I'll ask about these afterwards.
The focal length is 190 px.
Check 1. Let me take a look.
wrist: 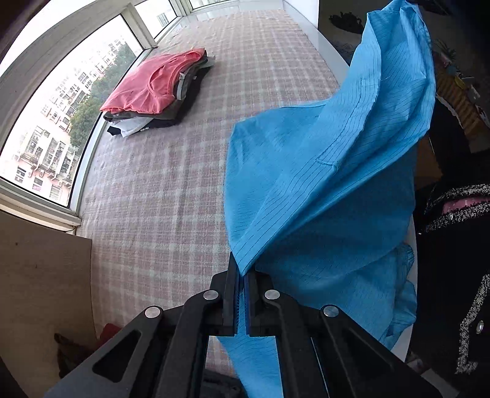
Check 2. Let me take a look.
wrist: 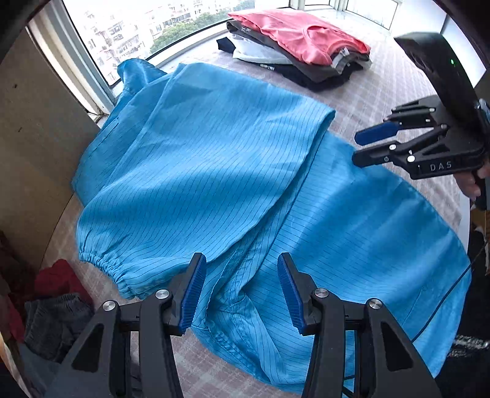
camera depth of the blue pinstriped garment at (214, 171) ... 155mm
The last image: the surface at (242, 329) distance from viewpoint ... 129mm
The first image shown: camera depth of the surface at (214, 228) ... 284mm
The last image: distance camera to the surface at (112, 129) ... 191mm
